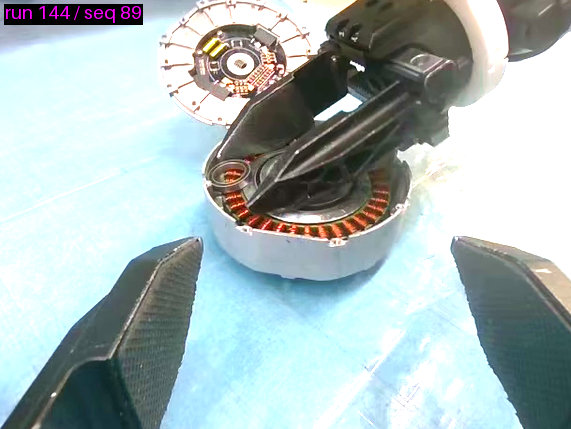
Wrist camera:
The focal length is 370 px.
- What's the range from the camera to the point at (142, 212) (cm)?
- 20 centimeters
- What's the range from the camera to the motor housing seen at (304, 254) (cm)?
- 14 centimeters
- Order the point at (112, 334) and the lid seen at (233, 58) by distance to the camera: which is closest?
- the point at (112, 334)
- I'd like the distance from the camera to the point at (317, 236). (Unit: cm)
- 14 centimeters
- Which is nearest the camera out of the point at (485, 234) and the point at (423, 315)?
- the point at (423, 315)
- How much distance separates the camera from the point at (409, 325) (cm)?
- 15 centimeters
